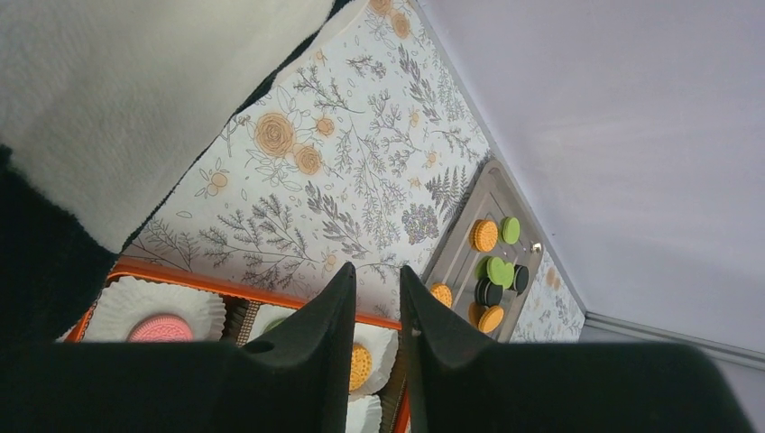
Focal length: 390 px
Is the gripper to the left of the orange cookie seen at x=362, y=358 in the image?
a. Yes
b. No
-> b
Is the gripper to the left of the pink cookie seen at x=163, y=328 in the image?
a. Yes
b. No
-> b
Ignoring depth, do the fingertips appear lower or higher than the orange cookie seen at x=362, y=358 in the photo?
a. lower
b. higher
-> b
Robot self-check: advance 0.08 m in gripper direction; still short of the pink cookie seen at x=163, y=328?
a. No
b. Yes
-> a
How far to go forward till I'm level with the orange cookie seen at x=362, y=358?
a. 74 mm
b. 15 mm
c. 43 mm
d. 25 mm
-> a
